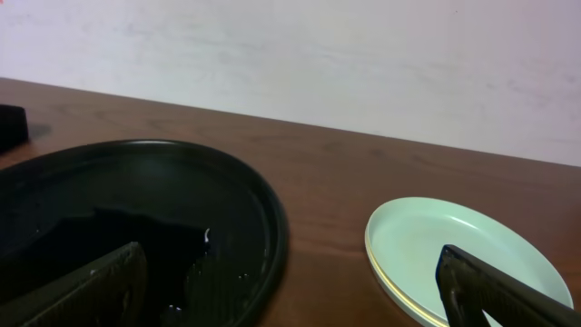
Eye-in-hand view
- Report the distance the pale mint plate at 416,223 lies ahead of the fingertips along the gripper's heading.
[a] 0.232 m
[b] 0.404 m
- a
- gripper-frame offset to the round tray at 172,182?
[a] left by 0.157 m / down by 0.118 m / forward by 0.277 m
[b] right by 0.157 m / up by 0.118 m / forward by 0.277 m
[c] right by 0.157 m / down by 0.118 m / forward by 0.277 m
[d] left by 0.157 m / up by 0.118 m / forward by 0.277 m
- a
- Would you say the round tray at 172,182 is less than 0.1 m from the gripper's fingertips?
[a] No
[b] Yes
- a
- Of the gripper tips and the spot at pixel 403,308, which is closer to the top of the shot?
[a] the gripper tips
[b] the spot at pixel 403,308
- a
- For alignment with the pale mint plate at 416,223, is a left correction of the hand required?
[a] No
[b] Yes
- a
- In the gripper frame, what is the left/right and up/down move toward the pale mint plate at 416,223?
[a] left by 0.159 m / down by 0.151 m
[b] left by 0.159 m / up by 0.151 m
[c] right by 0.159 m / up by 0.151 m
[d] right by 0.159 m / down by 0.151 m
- d
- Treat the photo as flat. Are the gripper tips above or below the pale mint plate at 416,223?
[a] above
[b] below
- b
